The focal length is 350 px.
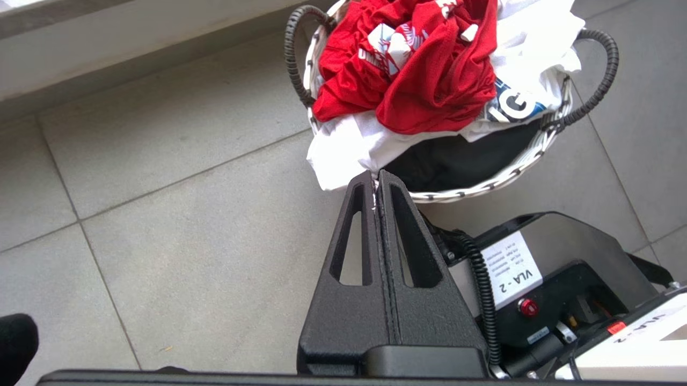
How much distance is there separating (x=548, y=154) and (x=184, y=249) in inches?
34.94

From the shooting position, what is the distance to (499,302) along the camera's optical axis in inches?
22.03

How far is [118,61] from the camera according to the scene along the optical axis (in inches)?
25.65

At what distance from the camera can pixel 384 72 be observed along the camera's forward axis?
1.376 ft

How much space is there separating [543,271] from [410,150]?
30.9 centimetres

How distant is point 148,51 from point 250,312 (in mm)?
563

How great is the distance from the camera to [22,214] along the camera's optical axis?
70.4 centimetres

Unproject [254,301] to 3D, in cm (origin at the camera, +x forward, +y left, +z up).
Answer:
(75.7, 19.0, -22.7)

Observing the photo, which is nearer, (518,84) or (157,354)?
(518,84)

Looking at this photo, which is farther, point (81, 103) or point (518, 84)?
point (81, 103)

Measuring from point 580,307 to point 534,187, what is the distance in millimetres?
353

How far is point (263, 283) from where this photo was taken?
0.761 metres

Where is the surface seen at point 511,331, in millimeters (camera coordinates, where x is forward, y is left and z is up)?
(564, -275, -220)

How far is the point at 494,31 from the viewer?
18.06 inches

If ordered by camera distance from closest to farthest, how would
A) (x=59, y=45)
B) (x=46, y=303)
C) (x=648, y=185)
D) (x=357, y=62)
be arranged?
(x=357, y=62)
(x=59, y=45)
(x=46, y=303)
(x=648, y=185)

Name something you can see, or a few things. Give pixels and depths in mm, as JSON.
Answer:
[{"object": "laundry basket", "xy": [485, 185], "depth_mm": 477}]

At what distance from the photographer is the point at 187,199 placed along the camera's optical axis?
0.751 m

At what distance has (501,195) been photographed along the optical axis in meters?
0.840
